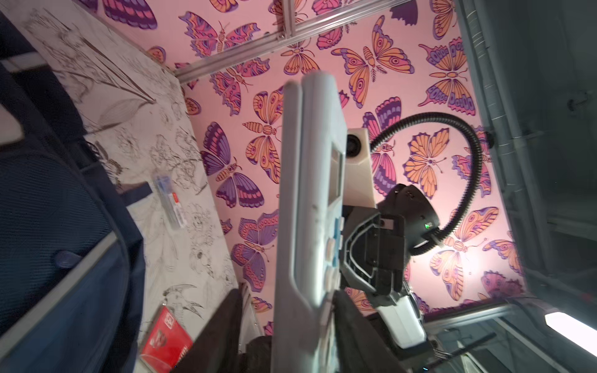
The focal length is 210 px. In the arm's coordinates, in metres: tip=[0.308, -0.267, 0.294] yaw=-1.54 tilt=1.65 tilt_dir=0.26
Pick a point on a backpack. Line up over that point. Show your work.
Backpack: pixel (48, 209)
Where the gripper would land: left of the picture
Offset right in the picture ≈ -0.076 m, after correcting for the viewing angle (in raw pixels, the point is right of the landing spot)
Offset up in the picture ≈ 0.086 m
Picture right, in the arm's axes = (cos(yaw), sin(yaw)) = (cos(-1.54), sin(-1.54)) = (0.031, -1.000)
Picture up, in the arm's axes = (-sin(yaw), cos(yaw)) = (1.000, 0.031)
Move = offset right · picture right + offset up · picture up = -0.076 · (0.031, -1.000) + 0.086 · (1.000, 0.031) = (0.084, 0.079) m
Target = tip + move = (0.308, -0.267) + (0.084, 0.079) = (0.392, -0.188) m
Distance to move = √(0.084² + 0.079²) = 0.115 m
Lined up before moving (within 0.02 m)? 0.115 ≥ 0.02, so no
